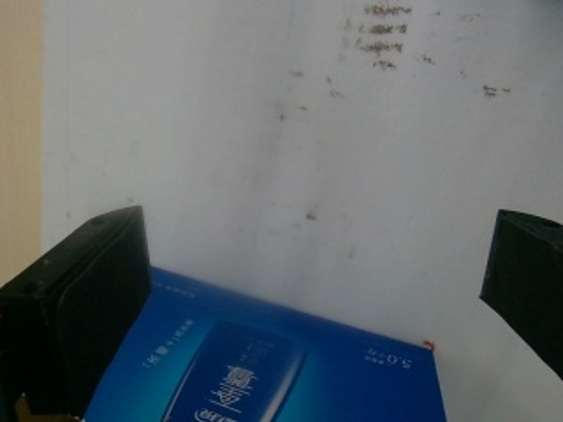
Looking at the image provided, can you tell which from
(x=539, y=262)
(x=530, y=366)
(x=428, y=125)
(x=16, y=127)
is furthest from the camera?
(x=16, y=127)

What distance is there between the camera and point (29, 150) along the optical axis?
35.8 centimetres

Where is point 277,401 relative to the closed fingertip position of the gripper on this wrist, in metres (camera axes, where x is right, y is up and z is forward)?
(-0.011, -0.100, 0.101)

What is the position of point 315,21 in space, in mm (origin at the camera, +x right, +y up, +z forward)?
(23, 127, 256)

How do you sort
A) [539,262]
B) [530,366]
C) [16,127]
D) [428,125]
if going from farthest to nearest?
[16,127] > [530,366] > [428,125] > [539,262]

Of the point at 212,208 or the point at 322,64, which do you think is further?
the point at 212,208

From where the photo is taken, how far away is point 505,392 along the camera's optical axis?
288mm

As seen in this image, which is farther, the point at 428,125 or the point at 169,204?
the point at 169,204

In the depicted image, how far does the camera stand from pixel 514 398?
0.288m

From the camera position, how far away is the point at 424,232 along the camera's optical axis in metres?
0.274

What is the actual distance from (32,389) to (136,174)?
274mm

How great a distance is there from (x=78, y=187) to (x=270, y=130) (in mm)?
183

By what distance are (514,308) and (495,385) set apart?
25.8 cm

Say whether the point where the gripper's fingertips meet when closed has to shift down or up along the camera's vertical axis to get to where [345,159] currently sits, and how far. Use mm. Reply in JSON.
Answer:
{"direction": "up", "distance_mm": 45}

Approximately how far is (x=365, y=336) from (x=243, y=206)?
13.7cm

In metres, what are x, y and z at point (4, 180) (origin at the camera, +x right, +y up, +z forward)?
(-0.278, 0.031, 0.378)

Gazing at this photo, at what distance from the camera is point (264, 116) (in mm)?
280

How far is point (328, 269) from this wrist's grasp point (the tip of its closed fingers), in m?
0.190

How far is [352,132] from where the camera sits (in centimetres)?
26.9

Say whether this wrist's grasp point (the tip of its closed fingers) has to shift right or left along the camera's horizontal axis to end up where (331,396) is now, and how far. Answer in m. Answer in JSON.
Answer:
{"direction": "right", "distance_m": 0.021}

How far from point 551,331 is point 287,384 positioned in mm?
180

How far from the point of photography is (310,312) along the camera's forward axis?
0.310 m

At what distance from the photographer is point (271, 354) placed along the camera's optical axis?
0.819 ft

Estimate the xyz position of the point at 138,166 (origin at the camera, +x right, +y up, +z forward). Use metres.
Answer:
(-0.119, 0.037, 0.315)

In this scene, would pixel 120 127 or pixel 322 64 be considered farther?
pixel 120 127

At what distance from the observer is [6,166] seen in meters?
0.373

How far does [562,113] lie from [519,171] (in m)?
0.041
